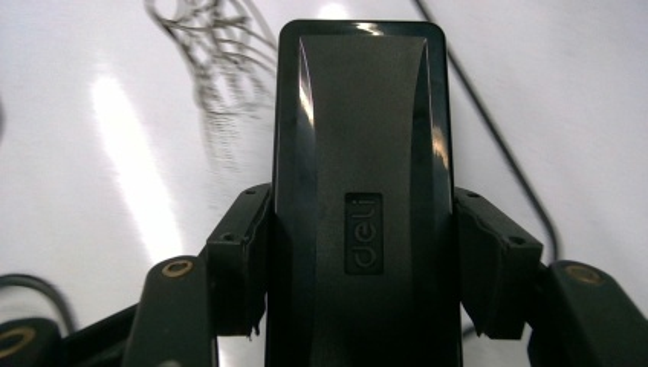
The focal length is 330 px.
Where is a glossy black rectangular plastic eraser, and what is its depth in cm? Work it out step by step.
Location: (359, 190)
Edges: (274, 193), (451, 193)
Size in pixels = 451 - 274 = 177 px
True size ≈ 4.3 cm
Distance from the camera = focal length · true size / size in pixels = 330 · 4.3 / 177 = 8.0 cm
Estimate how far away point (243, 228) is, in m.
0.067
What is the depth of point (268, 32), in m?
0.129
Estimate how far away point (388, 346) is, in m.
0.074
